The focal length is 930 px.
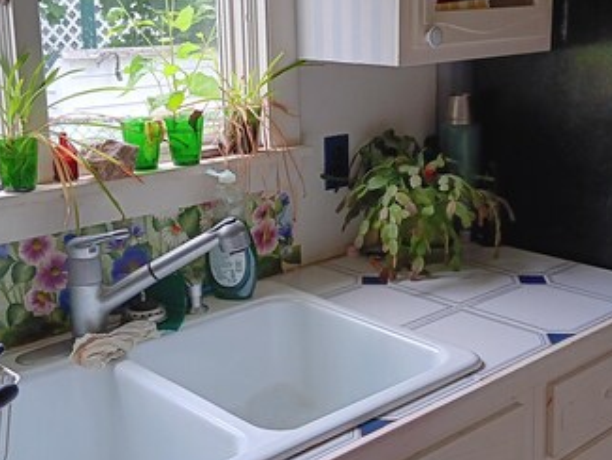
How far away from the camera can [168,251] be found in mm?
1685

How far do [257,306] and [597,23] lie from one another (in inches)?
33.8

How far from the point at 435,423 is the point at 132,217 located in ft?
2.14

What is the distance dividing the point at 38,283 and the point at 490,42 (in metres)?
0.90

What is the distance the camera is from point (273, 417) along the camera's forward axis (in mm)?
1678

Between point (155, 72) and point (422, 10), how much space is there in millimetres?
495

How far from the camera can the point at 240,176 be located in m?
1.76

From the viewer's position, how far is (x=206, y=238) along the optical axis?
1.57m

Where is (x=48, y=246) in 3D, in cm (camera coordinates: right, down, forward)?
(-42, 3, 155)

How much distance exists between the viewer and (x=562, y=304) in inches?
66.0

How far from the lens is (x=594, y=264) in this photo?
191 centimetres

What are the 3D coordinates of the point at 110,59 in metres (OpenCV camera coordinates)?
(-0.34, -0.30, 1.63)

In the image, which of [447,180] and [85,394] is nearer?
[85,394]

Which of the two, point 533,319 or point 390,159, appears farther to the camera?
point 390,159

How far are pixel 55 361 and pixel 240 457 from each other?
18.0 inches

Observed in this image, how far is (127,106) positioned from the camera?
5.51ft

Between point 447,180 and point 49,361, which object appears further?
point 447,180

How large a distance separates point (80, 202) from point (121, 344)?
0.24m

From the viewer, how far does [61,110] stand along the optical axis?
62.9 inches

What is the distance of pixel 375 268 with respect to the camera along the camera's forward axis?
189 cm

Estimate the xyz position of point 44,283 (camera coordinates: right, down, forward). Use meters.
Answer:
(-0.43, 0.09, 1.56)
